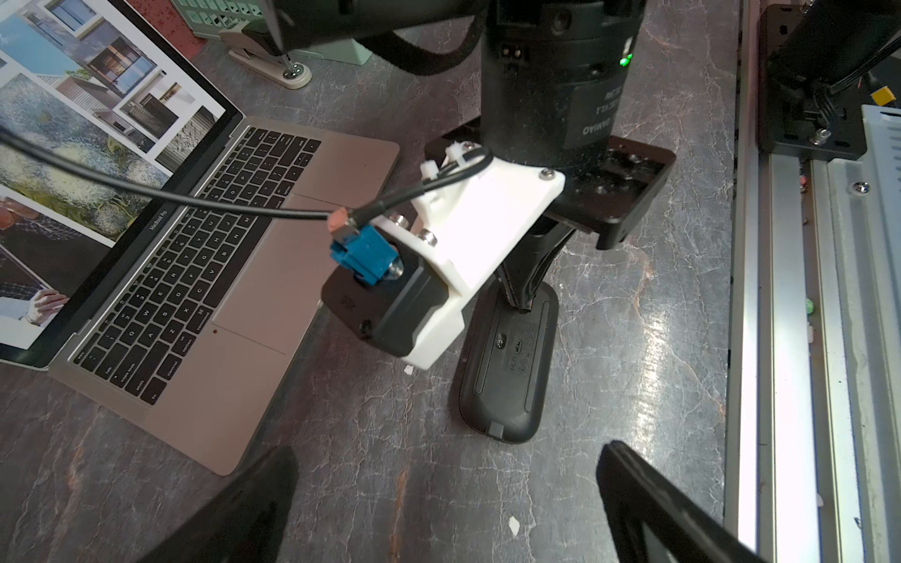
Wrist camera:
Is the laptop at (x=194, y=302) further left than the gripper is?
Yes

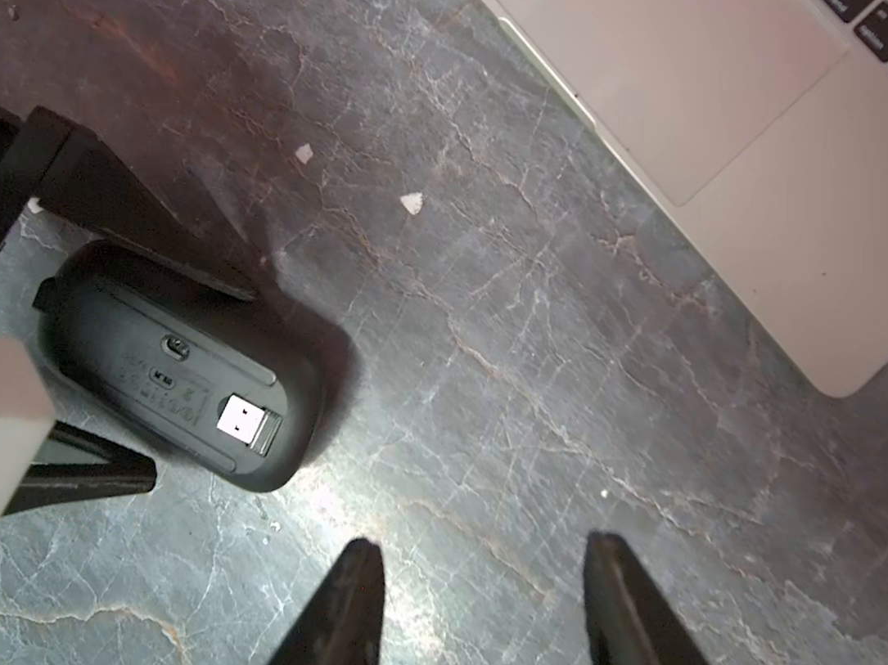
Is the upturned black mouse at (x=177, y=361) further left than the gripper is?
Yes

